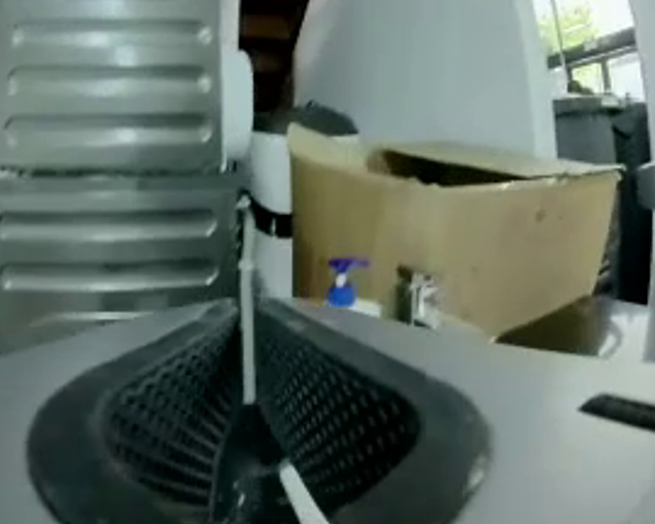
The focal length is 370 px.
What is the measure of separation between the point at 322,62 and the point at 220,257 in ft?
5.550

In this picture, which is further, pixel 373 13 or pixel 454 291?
pixel 373 13

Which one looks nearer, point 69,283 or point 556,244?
point 69,283

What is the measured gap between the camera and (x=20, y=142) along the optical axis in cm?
48.6

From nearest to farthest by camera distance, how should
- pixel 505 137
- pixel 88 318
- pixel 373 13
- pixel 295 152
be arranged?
pixel 88 318 < pixel 295 152 < pixel 505 137 < pixel 373 13

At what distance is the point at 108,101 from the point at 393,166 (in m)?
0.821

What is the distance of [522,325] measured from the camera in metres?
0.689

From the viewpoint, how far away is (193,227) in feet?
2.152

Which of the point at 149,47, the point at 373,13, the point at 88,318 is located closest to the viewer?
the point at 149,47

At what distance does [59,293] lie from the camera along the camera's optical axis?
1.909 ft

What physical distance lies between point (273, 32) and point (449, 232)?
5.879 feet

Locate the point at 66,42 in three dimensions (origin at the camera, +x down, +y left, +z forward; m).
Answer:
(-0.369, 0.466, 0.466)

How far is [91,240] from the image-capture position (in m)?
0.584

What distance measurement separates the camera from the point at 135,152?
1.903 feet

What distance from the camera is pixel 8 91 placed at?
1.468ft

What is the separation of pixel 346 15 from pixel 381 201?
1496 millimetres

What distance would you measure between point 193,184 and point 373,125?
1.154 meters

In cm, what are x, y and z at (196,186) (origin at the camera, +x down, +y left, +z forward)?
(-13.0, 23.9, 64.0)

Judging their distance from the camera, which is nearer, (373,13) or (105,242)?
(105,242)

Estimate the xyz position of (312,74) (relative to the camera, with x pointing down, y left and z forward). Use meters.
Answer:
(-1.141, 0.054, 2.083)

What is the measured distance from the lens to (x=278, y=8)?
5.615 feet

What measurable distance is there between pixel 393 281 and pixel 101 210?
512mm

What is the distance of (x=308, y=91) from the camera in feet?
7.153
